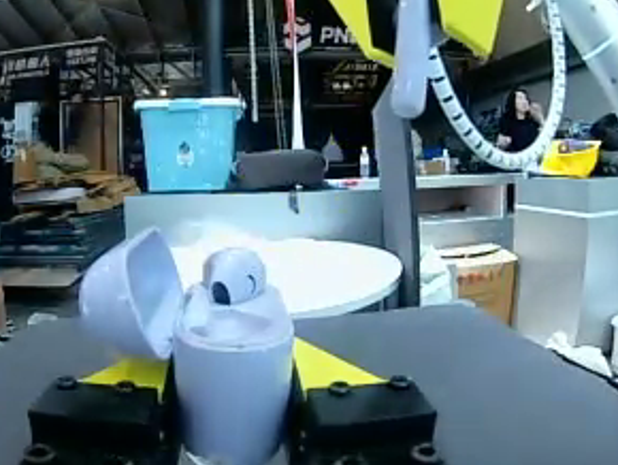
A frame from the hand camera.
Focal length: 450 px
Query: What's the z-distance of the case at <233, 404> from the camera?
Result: 8.7 cm
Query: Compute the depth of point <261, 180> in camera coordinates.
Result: 141.7 cm
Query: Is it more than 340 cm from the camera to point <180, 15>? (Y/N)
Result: Y
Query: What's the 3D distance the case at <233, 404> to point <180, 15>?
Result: 625.6 cm
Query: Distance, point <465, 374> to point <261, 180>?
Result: 106.5 cm
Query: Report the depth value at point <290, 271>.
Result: 103.5 cm
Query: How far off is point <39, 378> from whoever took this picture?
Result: 41.2 cm
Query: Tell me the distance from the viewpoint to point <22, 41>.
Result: 499.8 cm
